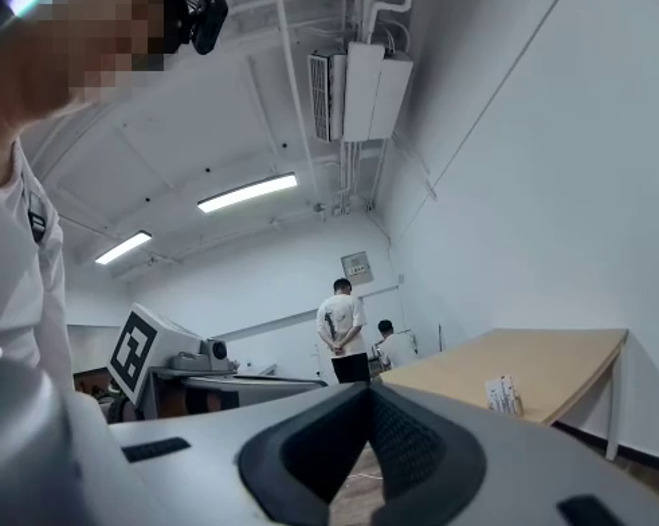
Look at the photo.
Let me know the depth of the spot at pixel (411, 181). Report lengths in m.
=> 1.891 metres
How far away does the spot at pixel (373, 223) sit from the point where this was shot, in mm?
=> 3224 millimetres
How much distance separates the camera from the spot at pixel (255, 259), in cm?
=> 325.9 centimetres
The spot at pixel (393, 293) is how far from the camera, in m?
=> 2.972 metres
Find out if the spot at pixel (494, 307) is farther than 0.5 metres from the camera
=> yes
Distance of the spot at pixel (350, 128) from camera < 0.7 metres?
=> no
